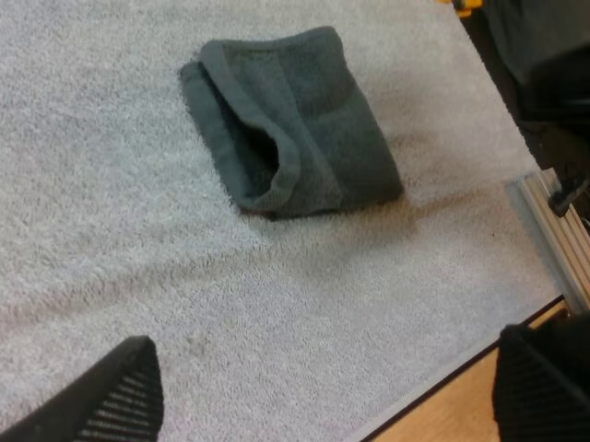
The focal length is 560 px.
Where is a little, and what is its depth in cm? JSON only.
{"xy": [296, 120], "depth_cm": 41.8}
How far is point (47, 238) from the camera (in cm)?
30.2
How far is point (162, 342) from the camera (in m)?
0.316
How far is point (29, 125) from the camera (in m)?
0.319
